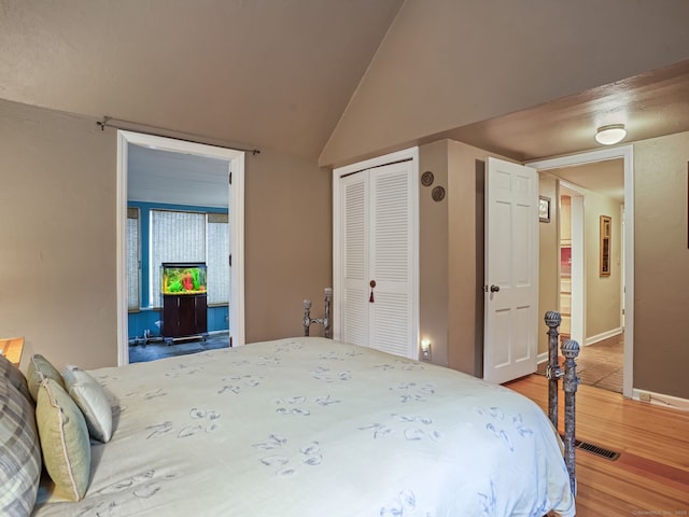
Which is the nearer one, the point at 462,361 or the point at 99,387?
the point at 99,387

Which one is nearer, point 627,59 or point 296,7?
point 627,59

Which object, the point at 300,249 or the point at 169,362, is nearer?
the point at 169,362

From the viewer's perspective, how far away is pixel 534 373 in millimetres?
4145

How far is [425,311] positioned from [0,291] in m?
3.14

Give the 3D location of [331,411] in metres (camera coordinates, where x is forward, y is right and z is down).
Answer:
(1.29, -0.05, 0.51)

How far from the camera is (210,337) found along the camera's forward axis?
21.9ft

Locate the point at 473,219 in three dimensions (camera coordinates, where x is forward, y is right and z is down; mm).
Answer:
(3547, 1184, -362)

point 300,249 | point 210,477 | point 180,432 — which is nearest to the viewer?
point 210,477

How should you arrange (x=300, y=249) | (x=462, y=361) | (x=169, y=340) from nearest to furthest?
(x=462, y=361) → (x=300, y=249) → (x=169, y=340)

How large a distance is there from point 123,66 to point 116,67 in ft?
0.14

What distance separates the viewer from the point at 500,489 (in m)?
1.16

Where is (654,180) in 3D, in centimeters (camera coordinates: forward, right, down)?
(331, 266, -67)

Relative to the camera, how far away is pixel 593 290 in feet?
18.6

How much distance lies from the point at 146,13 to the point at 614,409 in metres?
4.54

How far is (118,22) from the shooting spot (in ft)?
8.12

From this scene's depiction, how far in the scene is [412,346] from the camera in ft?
11.8

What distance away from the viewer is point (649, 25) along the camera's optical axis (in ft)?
6.64

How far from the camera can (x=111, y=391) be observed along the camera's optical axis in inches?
60.1

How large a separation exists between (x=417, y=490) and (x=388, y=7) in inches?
134

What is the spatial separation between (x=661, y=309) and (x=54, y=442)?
4.12m

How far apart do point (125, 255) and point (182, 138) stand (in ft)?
3.63

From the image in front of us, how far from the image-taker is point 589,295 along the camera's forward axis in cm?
553
